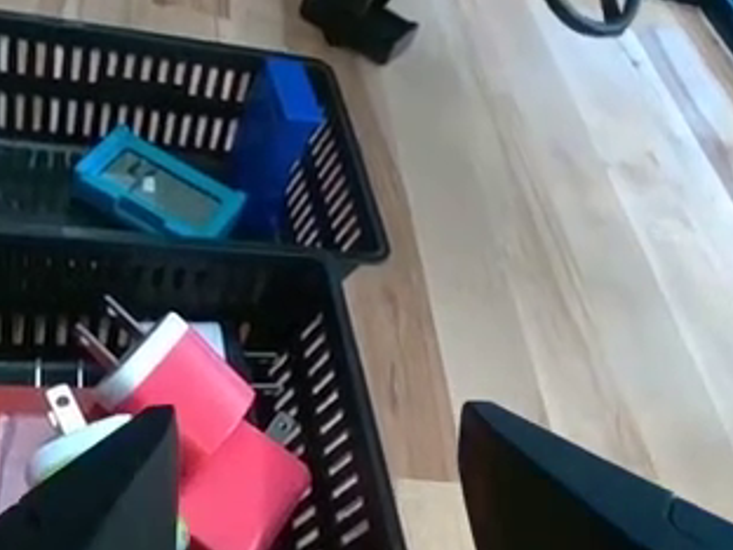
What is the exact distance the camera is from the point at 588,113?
0.49 m

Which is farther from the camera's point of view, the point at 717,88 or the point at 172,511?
the point at 717,88

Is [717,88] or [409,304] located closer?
[409,304]

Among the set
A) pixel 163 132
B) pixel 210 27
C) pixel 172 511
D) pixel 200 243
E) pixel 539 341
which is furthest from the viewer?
pixel 210 27

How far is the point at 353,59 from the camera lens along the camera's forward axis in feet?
1.42

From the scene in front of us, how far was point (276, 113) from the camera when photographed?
0.930ft

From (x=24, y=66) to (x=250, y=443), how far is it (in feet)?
0.58

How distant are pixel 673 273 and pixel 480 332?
0.446 feet

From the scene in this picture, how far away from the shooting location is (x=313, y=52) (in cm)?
42.5

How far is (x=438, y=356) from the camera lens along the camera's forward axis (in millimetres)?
314

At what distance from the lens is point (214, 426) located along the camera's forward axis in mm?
197

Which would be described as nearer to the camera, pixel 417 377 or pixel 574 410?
pixel 417 377

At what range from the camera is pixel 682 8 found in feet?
2.15

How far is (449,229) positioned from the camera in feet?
1.22

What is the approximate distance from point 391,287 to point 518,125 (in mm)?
169

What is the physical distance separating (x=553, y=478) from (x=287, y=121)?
0.704 feet

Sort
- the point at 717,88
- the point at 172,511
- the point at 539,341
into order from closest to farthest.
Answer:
the point at 172,511 → the point at 539,341 → the point at 717,88

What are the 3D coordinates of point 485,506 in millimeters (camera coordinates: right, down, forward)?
(15, 29, 98)

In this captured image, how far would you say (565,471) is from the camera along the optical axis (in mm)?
84

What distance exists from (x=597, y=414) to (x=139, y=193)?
0.21 metres

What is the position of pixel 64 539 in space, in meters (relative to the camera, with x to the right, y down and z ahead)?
(-0.026, 0.023, 0.062)

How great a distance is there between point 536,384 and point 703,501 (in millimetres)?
78

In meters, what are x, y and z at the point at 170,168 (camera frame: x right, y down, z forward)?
(-0.079, -0.043, 0.301)
